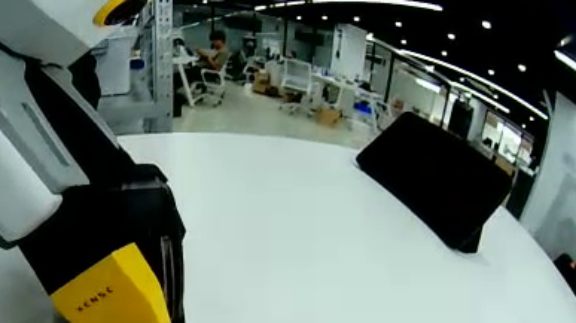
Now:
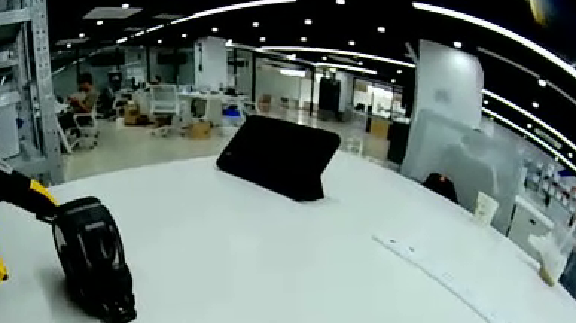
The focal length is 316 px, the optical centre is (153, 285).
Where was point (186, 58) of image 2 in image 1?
[324, 41]
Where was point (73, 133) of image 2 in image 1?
[198, 87]
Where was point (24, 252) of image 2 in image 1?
hidden
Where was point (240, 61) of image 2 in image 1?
[378, 58]
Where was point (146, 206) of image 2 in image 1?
[260, 194]
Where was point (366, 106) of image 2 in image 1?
[494, 143]
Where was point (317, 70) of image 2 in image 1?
[453, 90]
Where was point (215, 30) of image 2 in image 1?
[356, 19]
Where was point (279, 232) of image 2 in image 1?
[429, 297]
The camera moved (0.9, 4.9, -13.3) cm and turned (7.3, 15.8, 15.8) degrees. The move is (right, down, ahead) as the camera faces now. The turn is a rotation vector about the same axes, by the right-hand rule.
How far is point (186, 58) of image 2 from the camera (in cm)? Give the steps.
In image 1: (324, 41)
Lens distortion: too large to triangulate
Depth by eye ~ 481.0 cm
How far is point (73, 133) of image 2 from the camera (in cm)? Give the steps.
In image 1: (198, 87)
Lens distortion: too large to triangulate
Depth by eye ~ 397.9 cm
